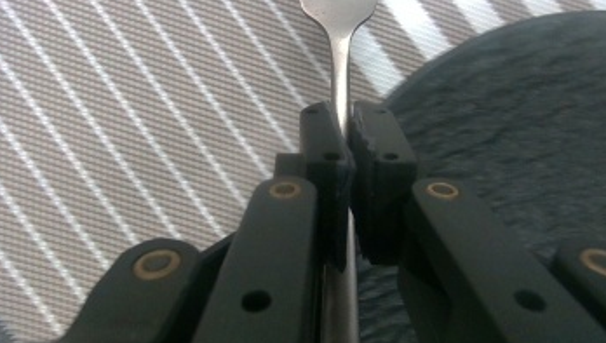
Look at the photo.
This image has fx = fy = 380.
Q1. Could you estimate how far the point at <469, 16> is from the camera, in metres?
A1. I'd estimate 0.141 metres.

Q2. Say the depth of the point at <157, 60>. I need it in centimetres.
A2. Estimated at 13.8 centimetres.

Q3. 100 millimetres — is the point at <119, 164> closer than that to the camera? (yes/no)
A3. no

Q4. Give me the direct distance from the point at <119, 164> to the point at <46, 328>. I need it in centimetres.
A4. I get 6.1 centimetres.

